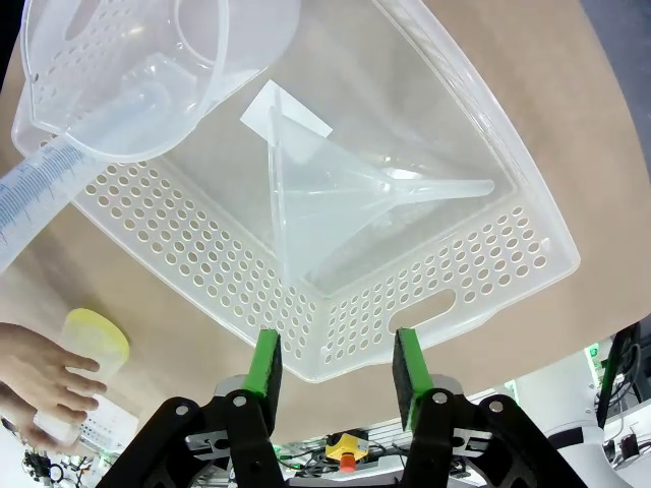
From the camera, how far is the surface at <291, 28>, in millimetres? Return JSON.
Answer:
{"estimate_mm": 185}
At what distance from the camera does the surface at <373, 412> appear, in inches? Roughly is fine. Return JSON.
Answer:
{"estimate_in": 18}
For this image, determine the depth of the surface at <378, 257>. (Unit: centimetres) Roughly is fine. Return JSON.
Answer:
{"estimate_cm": 29}
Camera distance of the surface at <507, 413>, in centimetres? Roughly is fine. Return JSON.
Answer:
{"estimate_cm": 9}
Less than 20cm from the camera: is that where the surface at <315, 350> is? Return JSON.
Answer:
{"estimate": false}
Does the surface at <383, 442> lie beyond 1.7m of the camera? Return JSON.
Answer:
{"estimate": false}
